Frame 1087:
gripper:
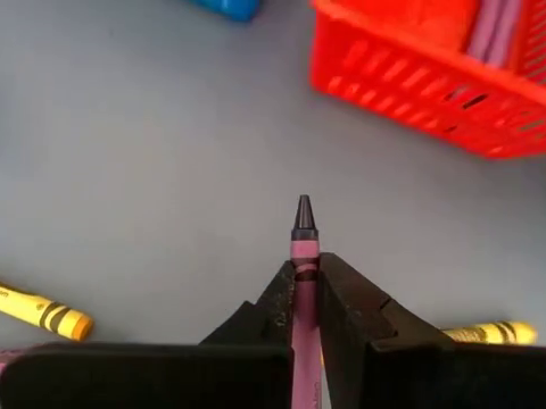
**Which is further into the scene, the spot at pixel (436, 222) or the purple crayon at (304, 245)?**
It's the spot at pixel (436, 222).

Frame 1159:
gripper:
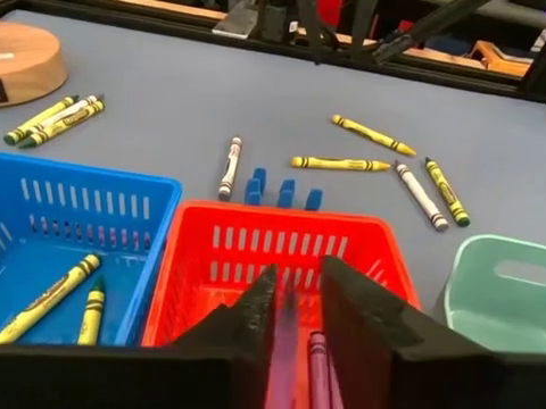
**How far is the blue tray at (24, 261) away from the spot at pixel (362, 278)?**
They're about 206 mm apart.

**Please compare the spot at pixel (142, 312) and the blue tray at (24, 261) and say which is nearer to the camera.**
The spot at pixel (142, 312), it seems.

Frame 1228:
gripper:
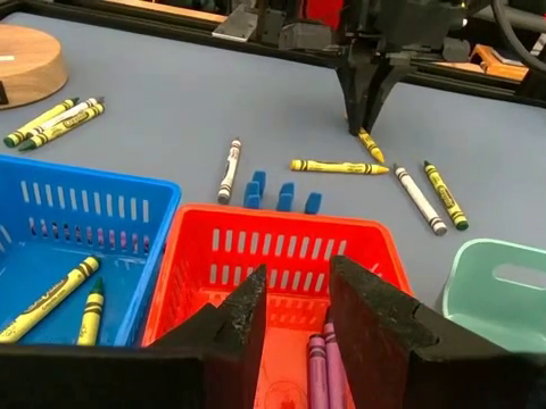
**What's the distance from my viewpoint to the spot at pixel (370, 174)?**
Somewhere near 338 mm.

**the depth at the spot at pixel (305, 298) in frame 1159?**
Its depth is about 220 mm.

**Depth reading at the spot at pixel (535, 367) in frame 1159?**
Close to 35 mm.

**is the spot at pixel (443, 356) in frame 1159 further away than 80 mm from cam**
no

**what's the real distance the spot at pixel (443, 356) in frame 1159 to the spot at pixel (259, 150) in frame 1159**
About 298 mm, straight-line.

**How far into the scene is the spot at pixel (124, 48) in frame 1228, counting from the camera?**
About 466 mm from the camera.

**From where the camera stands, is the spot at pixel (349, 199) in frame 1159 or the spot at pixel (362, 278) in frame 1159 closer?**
Should be the spot at pixel (362, 278) in frame 1159.

